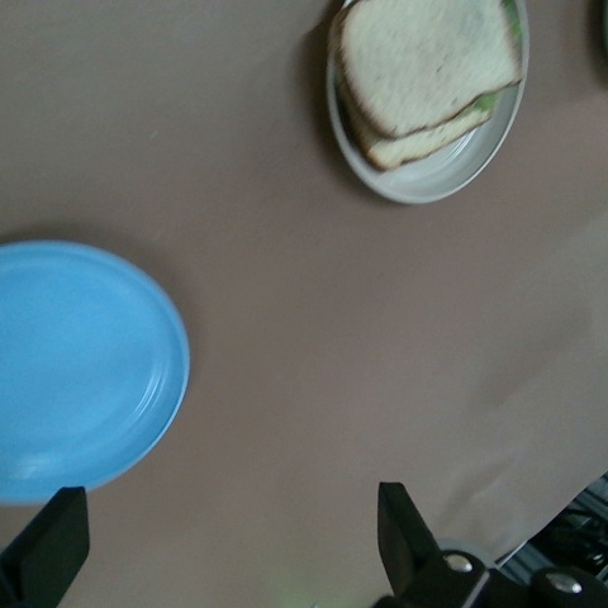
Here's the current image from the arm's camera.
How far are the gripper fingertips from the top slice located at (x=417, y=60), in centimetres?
35.2 cm
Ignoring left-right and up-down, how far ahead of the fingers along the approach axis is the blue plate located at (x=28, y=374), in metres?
0.186 m
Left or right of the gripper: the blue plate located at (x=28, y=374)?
left
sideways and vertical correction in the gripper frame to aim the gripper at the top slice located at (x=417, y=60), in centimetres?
right: 12.5 cm and up: 23.4 cm
